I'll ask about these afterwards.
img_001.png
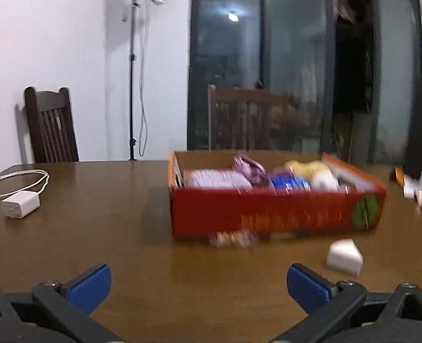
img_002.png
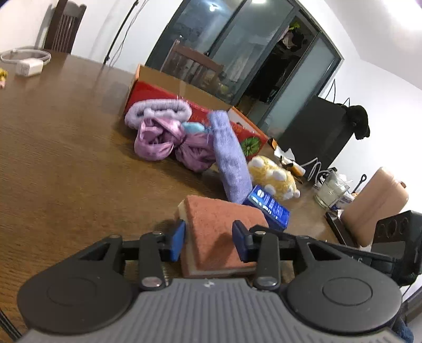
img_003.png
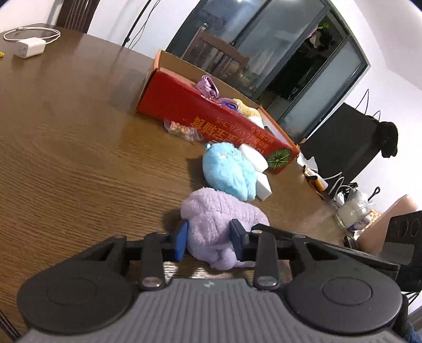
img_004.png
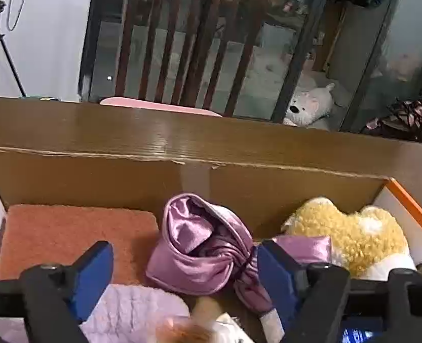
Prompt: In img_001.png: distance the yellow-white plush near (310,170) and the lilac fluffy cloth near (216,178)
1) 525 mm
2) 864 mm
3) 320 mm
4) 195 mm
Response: 4

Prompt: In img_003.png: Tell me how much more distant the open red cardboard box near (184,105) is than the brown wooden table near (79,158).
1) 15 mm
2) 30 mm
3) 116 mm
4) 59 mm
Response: 3

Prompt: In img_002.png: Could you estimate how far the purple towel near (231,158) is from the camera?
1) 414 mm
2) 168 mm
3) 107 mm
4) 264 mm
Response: 4

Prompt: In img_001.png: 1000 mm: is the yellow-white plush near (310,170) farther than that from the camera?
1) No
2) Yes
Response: 1

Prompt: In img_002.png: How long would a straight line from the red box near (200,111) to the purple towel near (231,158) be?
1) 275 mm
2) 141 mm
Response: 2

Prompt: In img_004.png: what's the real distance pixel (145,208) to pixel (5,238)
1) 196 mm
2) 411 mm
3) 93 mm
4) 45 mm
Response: 3

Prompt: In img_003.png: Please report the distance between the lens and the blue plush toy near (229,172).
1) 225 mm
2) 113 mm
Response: 1

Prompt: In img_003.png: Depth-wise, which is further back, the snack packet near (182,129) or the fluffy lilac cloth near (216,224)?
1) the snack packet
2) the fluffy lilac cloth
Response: 1

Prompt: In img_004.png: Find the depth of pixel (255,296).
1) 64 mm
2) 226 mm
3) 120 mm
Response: 2

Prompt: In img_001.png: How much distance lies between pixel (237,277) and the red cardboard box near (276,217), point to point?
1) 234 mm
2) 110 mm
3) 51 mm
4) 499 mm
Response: 2

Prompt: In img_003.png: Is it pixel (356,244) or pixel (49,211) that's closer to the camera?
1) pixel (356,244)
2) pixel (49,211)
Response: 2

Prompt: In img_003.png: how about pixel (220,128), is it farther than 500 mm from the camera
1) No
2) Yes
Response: 1

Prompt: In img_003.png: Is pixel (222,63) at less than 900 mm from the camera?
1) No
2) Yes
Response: 1

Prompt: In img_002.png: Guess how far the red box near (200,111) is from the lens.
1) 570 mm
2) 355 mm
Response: 2

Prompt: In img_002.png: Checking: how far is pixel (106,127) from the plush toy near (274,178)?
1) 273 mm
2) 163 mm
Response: 1

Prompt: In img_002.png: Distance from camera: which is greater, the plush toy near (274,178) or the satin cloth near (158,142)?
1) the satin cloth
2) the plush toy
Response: 2

